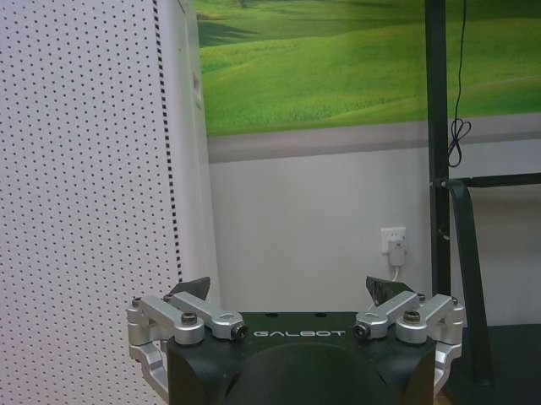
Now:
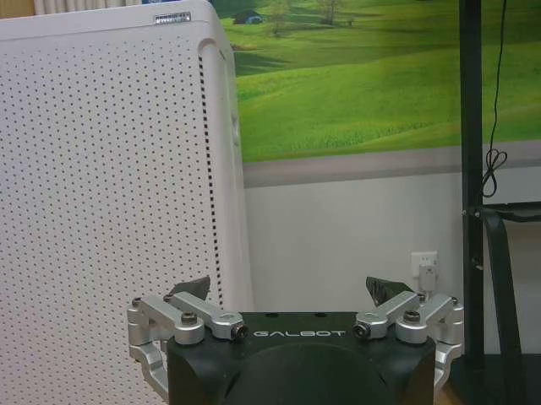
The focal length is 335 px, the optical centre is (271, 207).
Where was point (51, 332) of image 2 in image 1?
out of view
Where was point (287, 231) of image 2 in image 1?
[255, 208]
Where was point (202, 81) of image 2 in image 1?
[157, 26]
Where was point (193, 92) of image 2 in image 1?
[147, 37]
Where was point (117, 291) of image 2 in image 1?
[64, 256]
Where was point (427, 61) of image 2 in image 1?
[393, 35]
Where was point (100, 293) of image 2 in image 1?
[44, 258]
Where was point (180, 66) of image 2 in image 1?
[132, 8]
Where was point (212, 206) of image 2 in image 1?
[169, 161]
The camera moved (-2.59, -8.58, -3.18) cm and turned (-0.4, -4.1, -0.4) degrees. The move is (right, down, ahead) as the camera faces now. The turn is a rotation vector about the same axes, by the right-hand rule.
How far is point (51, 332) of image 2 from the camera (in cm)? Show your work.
Match in image 1: out of view, so can't triangulate
Estimated depth ≈ 68.2 cm
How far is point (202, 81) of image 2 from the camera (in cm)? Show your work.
Match in image 1: (157, 26)
Lens distortion: small
Without the rotation = (157, 26) rotated by (0.4, 4.1, 0.4) degrees = (184, 26)
Disparity in y = 26 − 81 = -55 px
Pixels from centre = 26 − 207 = -181 px
Depth = (focal length × move down − pixels from centre × move ahead) / disparity = (335 × (-8.58) − (-181) × (-3.18)) / (-55) = (-2874.3 − 575.58) / (-55) = -3449.88 / (-55) = 62.7 cm
